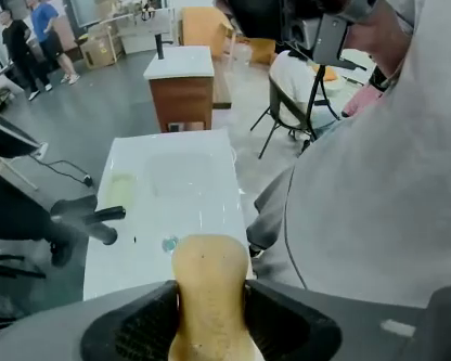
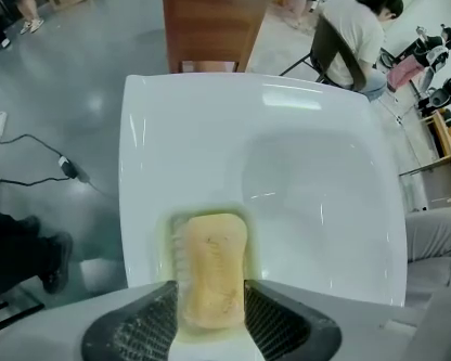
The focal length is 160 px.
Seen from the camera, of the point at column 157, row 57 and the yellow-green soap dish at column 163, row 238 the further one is the point at column 157, row 57.
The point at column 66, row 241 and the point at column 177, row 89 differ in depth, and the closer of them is the point at column 177, row 89.
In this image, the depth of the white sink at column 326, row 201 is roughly 0.19 m.
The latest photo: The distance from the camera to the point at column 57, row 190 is 0.50 m.
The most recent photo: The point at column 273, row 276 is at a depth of 0.15 m.
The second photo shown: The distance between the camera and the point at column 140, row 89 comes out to 0.16 m.
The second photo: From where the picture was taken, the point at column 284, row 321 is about 0.06 m away.
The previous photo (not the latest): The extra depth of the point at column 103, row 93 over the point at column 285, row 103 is 0.47 m.
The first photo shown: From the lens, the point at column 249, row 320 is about 0.08 m away.
